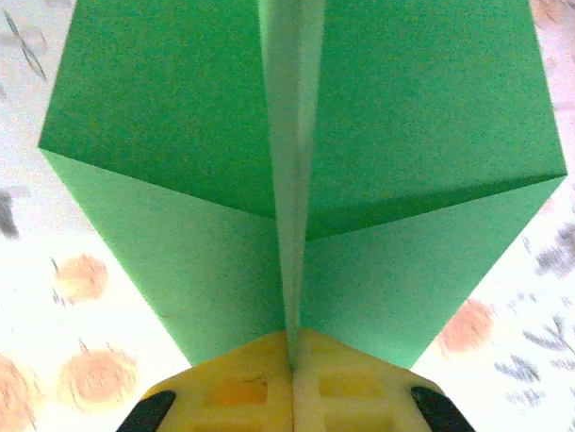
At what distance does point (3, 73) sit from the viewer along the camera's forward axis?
0.12m

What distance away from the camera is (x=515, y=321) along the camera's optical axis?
0.529 feet

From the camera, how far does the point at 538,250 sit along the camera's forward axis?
0.16m

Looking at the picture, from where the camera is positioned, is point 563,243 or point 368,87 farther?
point 563,243

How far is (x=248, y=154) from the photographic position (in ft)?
0.25

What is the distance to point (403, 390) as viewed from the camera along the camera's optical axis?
2.44 inches

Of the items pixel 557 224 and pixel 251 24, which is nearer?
pixel 251 24

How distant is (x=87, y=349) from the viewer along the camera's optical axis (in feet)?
0.44

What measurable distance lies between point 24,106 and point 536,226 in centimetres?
20.1

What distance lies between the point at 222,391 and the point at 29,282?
98mm

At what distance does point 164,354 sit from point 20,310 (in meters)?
0.05

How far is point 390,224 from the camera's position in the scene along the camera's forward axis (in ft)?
0.25

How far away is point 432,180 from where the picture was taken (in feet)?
0.26

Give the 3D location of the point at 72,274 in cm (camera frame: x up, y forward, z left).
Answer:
(-2.1, 13.0, 7.7)

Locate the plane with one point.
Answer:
(301, 157)

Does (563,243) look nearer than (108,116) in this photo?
No

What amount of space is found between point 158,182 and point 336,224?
3.7 centimetres

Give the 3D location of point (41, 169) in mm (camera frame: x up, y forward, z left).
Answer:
(16, 123, 84)
